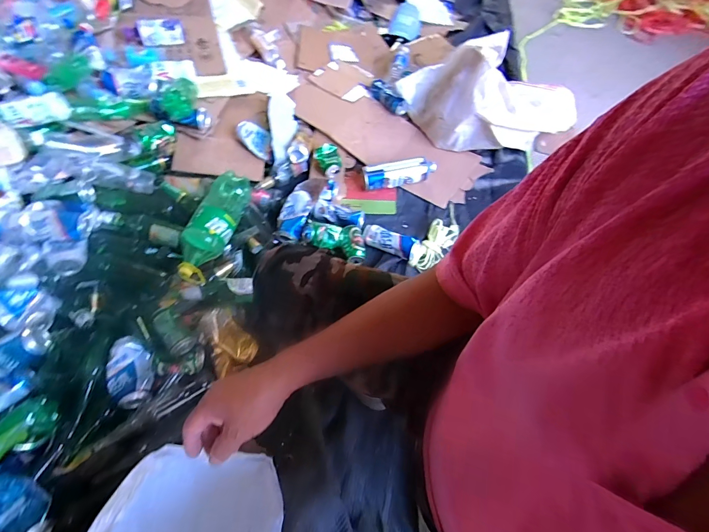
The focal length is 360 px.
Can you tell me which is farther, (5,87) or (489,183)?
(489,183)

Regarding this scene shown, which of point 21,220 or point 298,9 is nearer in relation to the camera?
point 21,220

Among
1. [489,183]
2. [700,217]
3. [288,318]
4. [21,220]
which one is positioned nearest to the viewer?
[700,217]

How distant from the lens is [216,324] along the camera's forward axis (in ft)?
2.858

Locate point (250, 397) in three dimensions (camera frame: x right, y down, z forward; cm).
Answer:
(-11.8, 14.9, 40.6)

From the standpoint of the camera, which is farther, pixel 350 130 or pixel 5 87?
pixel 350 130

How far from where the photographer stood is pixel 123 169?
947 millimetres

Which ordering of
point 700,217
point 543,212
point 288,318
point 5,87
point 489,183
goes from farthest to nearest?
point 489,183 > point 5,87 > point 288,318 > point 543,212 > point 700,217

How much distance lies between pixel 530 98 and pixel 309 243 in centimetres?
85.9

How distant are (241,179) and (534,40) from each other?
1539 millimetres

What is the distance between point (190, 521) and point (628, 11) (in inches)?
101.15

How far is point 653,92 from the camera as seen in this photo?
0.221 meters

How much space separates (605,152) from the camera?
235 millimetres

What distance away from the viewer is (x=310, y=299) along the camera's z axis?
470mm

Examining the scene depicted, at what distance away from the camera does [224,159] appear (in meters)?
1.098

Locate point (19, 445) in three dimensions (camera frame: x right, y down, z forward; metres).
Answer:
(-0.703, 0.375, 0.748)

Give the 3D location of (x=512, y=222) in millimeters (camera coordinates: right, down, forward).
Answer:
(146, -40, 329)

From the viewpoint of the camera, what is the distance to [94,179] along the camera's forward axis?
919 millimetres

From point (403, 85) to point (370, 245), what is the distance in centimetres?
67.3

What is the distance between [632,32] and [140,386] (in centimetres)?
240.6

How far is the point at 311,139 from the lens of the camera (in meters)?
1.210

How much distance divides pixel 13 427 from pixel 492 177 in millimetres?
1389

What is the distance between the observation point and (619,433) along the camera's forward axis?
200 millimetres
